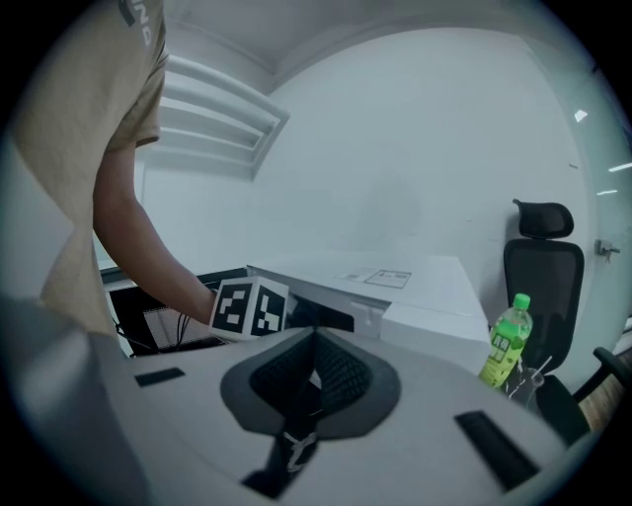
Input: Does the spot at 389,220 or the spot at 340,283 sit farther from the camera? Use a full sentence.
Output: Between the spot at 389,220 and the spot at 340,283, the more distant from the lens is the spot at 389,220.
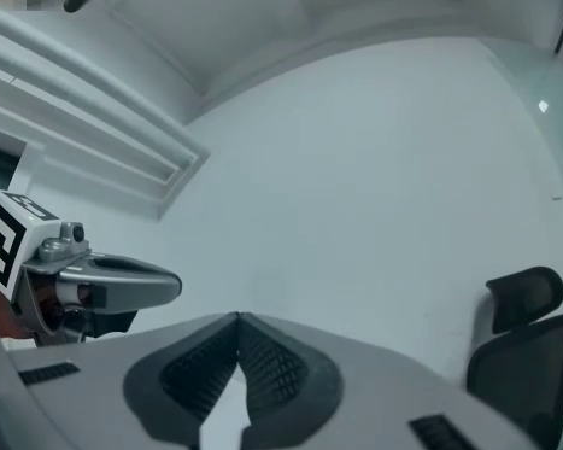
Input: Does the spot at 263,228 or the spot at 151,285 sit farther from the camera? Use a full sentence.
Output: Between the spot at 263,228 and the spot at 151,285, the more distant from the lens is the spot at 263,228.
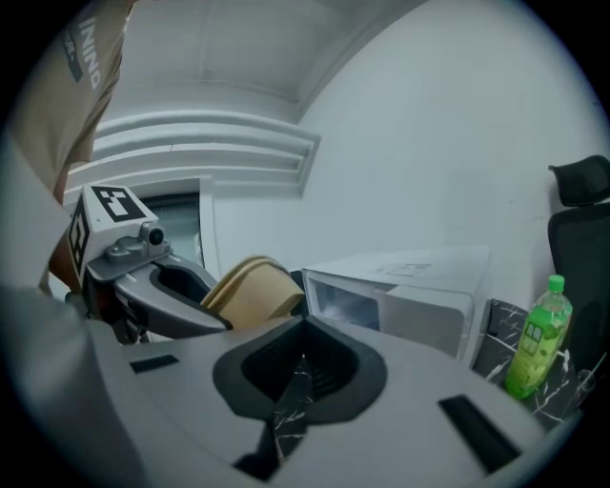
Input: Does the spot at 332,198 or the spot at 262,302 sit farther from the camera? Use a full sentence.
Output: Between the spot at 332,198 and the spot at 262,302, the more distant from the lens is the spot at 332,198.
